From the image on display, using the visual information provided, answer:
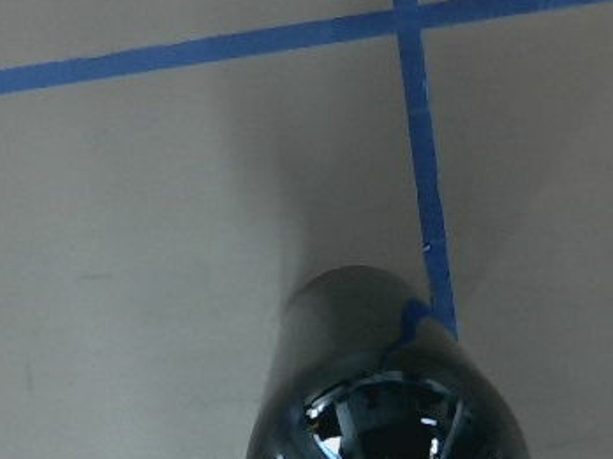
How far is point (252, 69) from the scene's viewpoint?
0.337 m

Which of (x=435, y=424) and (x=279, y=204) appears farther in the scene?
(x=279, y=204)

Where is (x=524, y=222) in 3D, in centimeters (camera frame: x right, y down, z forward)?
(9.2, -0.3, 34.4)

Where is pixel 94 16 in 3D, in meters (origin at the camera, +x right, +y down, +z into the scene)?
(-0.086, -0.086, 0.335)

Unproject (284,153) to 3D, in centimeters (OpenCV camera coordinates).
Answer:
(-0.9, -3.1, 34.1)

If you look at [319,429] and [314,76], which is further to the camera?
[314,76]

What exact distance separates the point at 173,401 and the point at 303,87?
0.146 metres

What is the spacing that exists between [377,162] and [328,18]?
0.203 ft

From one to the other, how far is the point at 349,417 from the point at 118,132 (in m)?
0.194

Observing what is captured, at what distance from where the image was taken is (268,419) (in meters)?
0.199

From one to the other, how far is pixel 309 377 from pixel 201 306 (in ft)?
0.513

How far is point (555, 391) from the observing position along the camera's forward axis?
13.88 inches

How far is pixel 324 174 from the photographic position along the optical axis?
0.342 metres

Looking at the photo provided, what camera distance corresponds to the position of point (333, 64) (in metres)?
0.337

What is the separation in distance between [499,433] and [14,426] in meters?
0.238

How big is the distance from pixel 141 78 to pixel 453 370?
197mm

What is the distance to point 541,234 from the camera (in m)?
0.345

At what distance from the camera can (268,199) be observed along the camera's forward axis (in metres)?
0.343

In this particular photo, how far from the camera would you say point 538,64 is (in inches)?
13.28

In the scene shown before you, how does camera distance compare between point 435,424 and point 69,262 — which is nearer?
point 435,424

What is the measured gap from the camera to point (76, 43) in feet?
1.104
